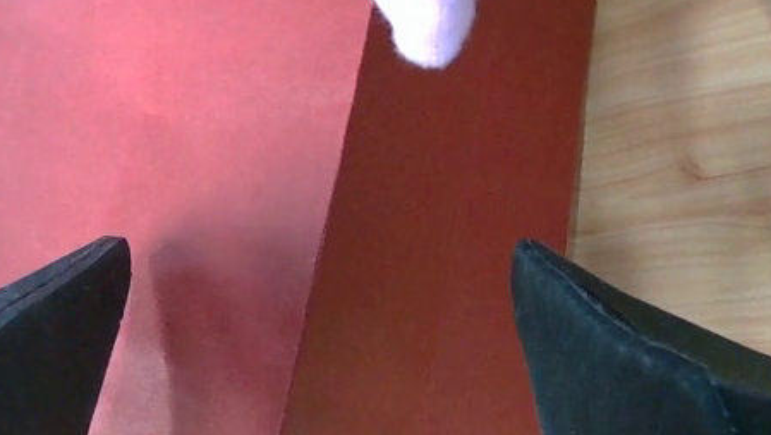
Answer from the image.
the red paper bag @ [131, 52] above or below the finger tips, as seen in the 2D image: above
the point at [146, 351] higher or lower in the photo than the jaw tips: lower
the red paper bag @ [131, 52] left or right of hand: left
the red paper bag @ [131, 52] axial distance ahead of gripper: 6.2 cm
